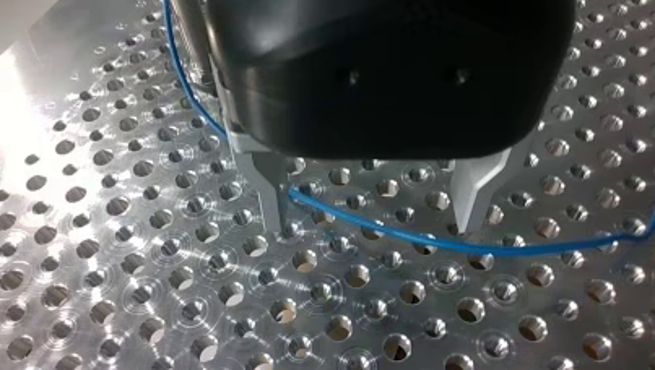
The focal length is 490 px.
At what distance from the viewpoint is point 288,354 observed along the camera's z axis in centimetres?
16.1

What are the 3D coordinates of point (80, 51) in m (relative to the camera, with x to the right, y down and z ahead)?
(-0.127, -0.069, 0.259)

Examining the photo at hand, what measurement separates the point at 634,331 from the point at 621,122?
0.304 ft

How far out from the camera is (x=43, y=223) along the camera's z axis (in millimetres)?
199

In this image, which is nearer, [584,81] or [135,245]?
[135,245]

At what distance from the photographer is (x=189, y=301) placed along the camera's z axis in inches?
6.88

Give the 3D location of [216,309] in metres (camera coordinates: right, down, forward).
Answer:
(-0.039, 0.044, 0.172)

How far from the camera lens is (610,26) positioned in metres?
0.242

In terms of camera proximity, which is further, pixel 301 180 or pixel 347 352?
pixel 301 180

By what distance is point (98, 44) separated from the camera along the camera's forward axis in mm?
261

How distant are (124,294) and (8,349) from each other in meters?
0.041

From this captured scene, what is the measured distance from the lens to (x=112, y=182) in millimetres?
208

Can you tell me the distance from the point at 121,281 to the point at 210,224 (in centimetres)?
3.8

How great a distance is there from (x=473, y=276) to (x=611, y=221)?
5.7 cm

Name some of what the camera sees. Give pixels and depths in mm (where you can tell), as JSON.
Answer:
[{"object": "thin post", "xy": [184, 30], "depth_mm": 217}, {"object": "cable", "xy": [441, 245]}]

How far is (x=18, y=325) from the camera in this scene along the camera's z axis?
17.4cm

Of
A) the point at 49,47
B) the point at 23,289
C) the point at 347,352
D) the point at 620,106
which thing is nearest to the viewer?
the point at 347,352

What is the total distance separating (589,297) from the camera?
16.5cm
